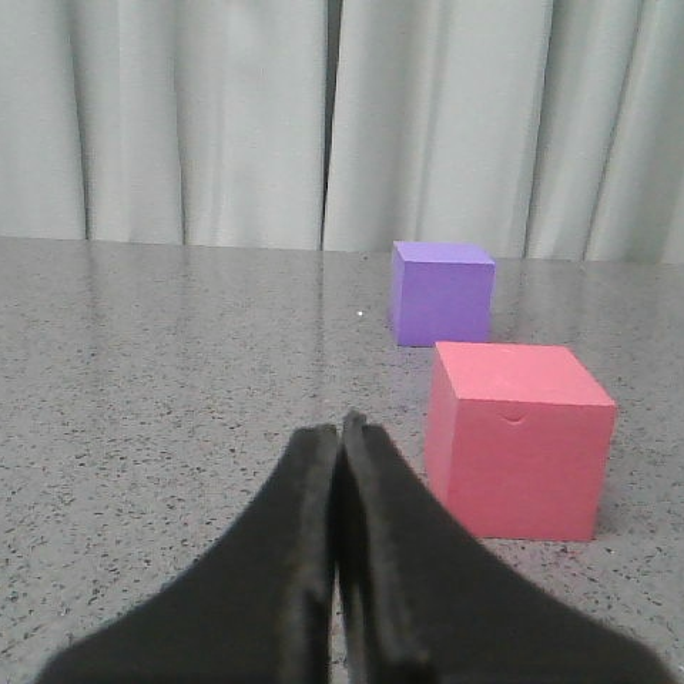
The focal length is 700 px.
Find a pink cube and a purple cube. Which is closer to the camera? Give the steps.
Pink cube: at (522, 419), depth ~ 26.1 cm
Purple cube: at (442, 278), depth ~ 45.9 cm
Compare the depths: 26.1 < 45.9
Answer: pink cube
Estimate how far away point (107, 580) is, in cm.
24.7
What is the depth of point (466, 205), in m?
0.716
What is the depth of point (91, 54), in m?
0.688
